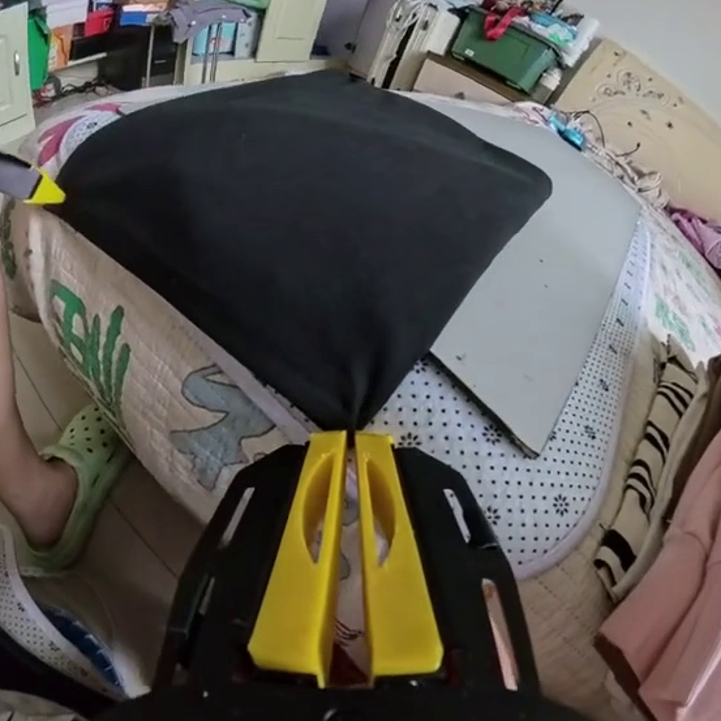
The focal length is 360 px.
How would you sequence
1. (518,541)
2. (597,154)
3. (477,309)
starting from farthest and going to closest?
1. (597,154)
2. (477,309)
3. (518,541)

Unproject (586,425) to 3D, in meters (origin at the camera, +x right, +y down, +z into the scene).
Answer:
(0.193, 0.047, 0.275)

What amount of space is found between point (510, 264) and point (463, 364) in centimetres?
18.1

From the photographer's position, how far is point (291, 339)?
0.226m

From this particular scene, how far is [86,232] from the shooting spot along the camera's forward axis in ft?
0.878

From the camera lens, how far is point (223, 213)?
10.07 inches

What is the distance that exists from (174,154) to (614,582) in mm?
496

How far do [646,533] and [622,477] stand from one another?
2.21 inches

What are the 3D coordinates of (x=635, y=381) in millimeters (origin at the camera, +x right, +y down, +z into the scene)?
(337, 8, 380)

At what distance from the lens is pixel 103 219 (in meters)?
0.259

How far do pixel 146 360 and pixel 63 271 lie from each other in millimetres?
162

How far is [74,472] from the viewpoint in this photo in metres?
0.545

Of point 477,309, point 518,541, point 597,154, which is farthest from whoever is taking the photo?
point 597,154

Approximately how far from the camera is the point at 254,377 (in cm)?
23.0

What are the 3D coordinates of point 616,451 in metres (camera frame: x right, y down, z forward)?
(0.237, 0.072, 0.283)

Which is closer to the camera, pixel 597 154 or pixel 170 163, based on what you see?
pixel 170 163

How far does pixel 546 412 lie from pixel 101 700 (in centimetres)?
57.3

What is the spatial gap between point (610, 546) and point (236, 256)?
0.348 metres

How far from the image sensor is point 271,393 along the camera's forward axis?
0.743 ft

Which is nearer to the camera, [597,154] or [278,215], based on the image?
[278,215]

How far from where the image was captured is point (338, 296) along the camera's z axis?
24.2 cm

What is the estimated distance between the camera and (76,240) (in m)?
0.278
